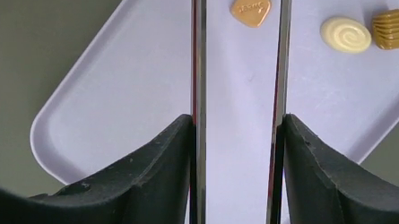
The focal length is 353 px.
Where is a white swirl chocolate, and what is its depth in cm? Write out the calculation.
Position in the image: (345, 33)
Opposite edges: (320, 28), (371, 41)
Size in pixels = √((371 - 320)² + (41 - 28)²) = 53 px
Actual size ≈ 3.9 cm
Depth = focal length · actual size / size in pixels = 353 · 3.9 / 53 = 26.0 cm
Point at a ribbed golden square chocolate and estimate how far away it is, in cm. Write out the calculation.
Position in the image: (390, 29)
Opposite edges: (388, 10), (392, 49)
Size in pixels = √((392 - 388)² + (49 - 10)²) = 39 px
Actual size ≈ 2.8 cm
Depth = focal length · actual size / size in pixels = 353 · 2.8 / 39 = 25.3 cm
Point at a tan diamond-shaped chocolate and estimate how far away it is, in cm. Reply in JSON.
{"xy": [251, 7], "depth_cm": 26.0}
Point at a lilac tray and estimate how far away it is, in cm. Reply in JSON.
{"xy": [122, 98], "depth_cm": 27.8}
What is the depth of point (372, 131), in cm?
28.7
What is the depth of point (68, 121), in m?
0.28
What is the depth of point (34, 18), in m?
0.27
